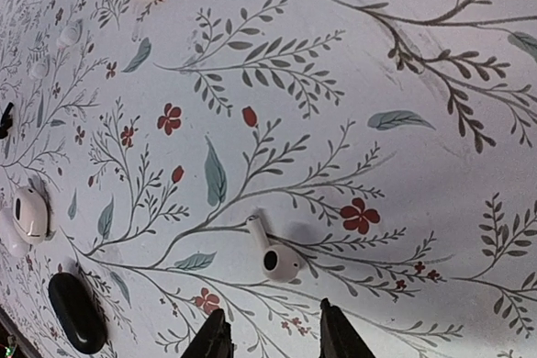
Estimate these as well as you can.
How far does the hand have to reach forward to get level with the earbud at (281,262)?
A) 2.8 centimetres
B) 13.1 centimetres
C) 6.1 centimetres
=> A)
Compute the x-y correction (tool frame, no approach) needed to point the gripper at the earbud at (281,262).
=> 0.3 centimetres right, 0.1 centimetres up.
